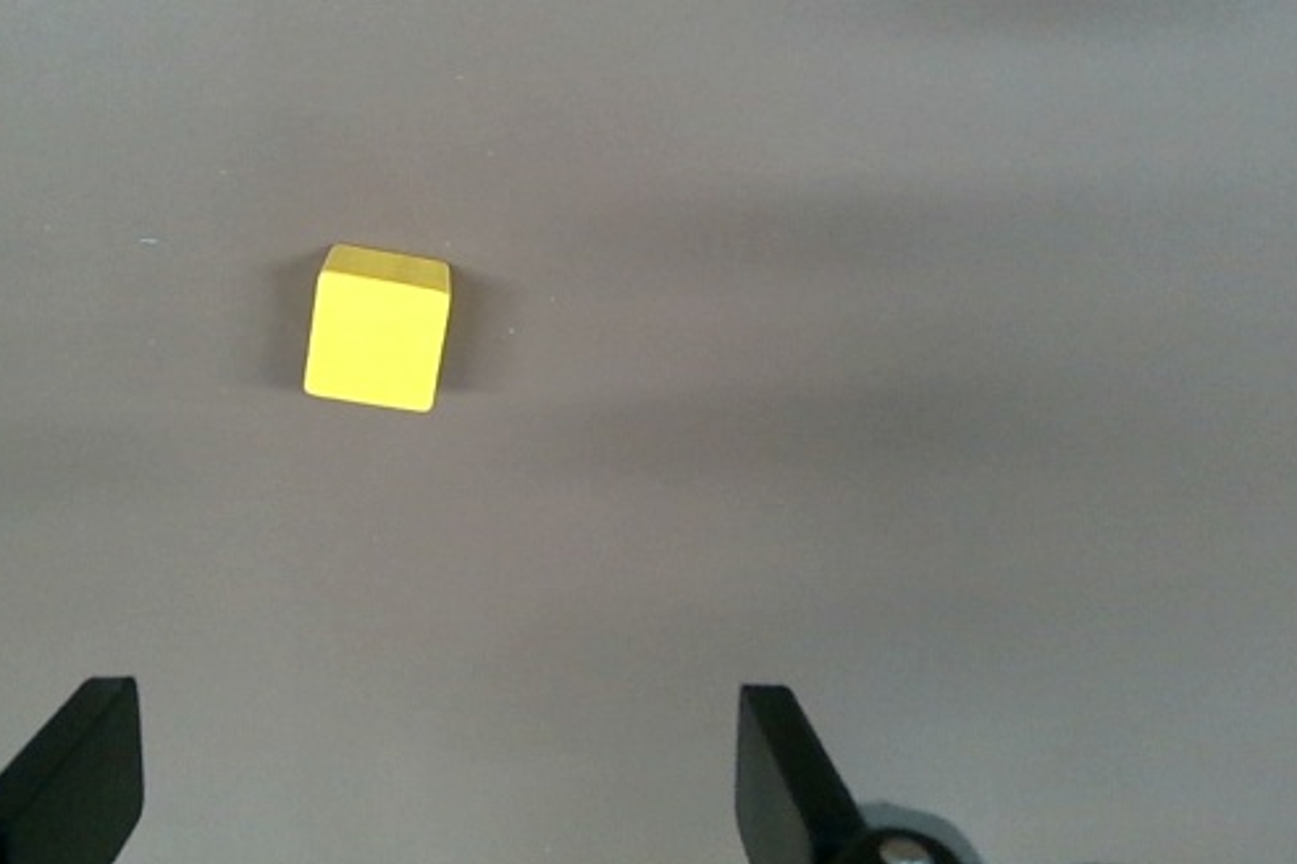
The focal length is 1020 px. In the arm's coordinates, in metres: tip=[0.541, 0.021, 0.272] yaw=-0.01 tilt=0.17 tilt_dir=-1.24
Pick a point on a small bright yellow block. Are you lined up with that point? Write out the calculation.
Small bright yellow block: pixel (384, 303)
Spot straight below the gripper: (443, 333)
Error right in the picture ≈ -0.021 m
Error up in the picture ≈ 0.012 m
Picture right, in the arm's axes = (cos(yaw), sin(yaw)) = (cos(-0.01), sin(-0.01)) = (1.000, -0.010)
Picture up, in the arm's axes = (-sin(yaw), cos(yaw)) = (0.010, 1.000)
Move = error right × picture right + error up × picture up = -0.021 × (1.000, -0.010) + 0.012 × (0.010, 1.000) = (-0.021, 0.012) m
New position = tip + move = (0.541, 0.021) + (-0.021, 0.012) = (0.520, 0.033) m
Distance to move = √((-0.021)² + 0.012²) = 0.024 m
Lined up (within 0.02 m)? 0.024 ≥ 0.02, so no
